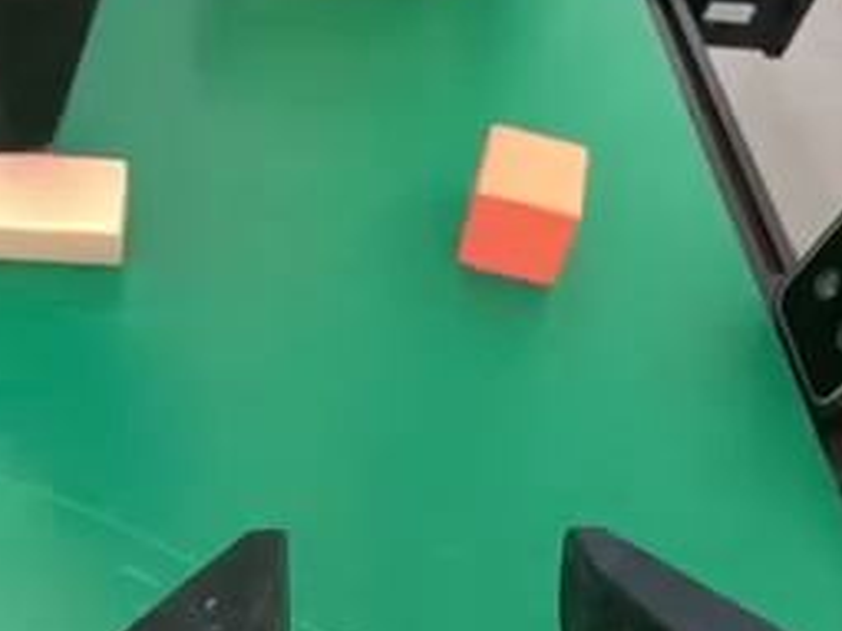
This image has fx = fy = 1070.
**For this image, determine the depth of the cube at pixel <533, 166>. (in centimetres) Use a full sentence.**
In camera coordinates, the cube at pixel <533, 166> has a depth of 30.2 centimetres.

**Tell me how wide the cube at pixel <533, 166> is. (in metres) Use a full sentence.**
A gripper closing on the cube at pixel <533, 166> needs an opening of about 0.030 metres.

